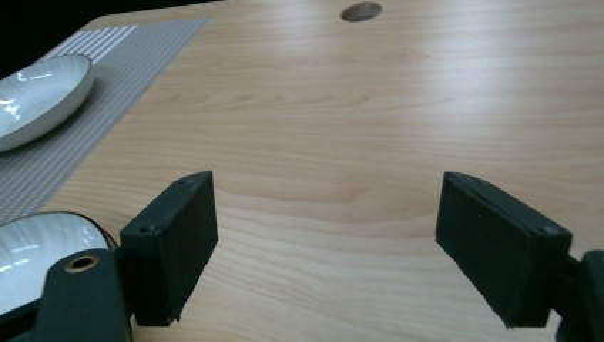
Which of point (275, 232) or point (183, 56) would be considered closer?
point (275, 232)

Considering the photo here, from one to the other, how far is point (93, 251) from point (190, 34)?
0.455 meters

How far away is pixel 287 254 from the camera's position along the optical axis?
19.4 cm

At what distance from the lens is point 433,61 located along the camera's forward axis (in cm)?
27.9

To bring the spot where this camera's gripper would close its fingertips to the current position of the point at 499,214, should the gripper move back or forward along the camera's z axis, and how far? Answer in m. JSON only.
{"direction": "back", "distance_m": 0.042}

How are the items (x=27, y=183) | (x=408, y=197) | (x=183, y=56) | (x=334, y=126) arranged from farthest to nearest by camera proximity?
(x=183, y=56)
(x=27, y=183)
(x=334, y=126)
(x=408, y=197)

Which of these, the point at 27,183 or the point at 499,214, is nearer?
the point at 499,214

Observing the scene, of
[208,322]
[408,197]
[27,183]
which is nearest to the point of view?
[208,322]

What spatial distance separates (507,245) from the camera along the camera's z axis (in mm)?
68

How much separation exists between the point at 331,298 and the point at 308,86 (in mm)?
200

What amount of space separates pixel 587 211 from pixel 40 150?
47.9cm

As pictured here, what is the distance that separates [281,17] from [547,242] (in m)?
0.423

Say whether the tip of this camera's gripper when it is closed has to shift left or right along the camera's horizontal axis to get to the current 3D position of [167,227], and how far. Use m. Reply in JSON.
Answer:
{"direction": "left", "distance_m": 0.038}

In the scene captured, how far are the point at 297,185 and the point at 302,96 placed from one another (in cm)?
10.5

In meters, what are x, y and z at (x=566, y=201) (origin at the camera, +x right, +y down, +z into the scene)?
(0.150, 0.017, 0.173)

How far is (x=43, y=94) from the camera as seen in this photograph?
0.429 meters

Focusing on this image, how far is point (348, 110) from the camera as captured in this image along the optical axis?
26.5 centimetres

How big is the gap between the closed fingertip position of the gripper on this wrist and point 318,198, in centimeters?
10.3

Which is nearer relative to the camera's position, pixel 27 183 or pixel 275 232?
pixel 275 232

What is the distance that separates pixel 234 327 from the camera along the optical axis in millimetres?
173

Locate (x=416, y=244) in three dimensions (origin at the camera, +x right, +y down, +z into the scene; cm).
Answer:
(6.7, 4.3, 17.9)

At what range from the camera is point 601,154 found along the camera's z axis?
0.186m

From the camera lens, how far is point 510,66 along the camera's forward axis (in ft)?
0.828

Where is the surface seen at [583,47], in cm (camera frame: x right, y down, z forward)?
(22.5, -9.8, 24.6)

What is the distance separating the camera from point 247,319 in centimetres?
17.4

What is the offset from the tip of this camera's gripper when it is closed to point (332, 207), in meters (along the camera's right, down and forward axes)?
(0.012, 0.018, 0.095)

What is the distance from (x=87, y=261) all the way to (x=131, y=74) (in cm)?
41.8
